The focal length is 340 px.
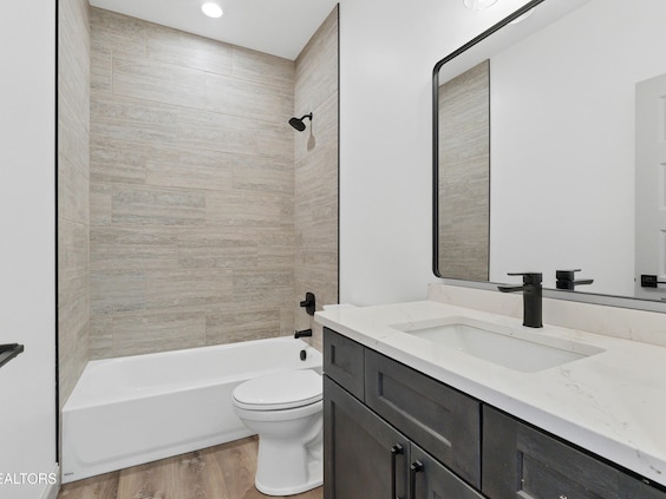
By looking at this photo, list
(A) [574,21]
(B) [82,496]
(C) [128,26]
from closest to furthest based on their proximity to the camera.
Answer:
1. (A) [574,21]
2. (B) [82,496]
3. (C) [128,26]

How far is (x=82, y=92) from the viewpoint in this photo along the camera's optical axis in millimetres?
2045

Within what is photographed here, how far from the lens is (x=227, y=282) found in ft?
8.69

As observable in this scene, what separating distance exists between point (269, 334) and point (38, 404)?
156 cm

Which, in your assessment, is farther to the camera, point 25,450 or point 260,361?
point 260,361

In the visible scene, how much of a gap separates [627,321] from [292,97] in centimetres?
275

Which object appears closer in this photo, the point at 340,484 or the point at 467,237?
the point at 340,484

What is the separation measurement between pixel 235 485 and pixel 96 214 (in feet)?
6.12

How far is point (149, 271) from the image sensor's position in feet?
7.91

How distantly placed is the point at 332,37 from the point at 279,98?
29.1 inches

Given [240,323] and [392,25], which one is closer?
[392,25]

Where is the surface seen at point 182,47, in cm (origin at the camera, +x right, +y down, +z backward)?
(-111, -148, -251)

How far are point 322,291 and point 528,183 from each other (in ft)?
5.03

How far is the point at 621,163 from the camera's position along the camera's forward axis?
918mm

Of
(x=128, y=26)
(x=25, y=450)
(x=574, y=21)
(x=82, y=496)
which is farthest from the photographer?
(x=128, y=26)

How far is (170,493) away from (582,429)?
5.98 feet

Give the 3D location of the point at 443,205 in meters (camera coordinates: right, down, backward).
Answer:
(0.47, -0.19, -1.46)

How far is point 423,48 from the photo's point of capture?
1.54 m

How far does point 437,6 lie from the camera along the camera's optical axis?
1.46 metres

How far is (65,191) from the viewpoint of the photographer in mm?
1699

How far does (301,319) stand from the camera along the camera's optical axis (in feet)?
8.97

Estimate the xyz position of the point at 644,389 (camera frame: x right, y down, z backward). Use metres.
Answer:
(0.53, 0.24, -0.58)

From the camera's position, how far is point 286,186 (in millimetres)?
2876
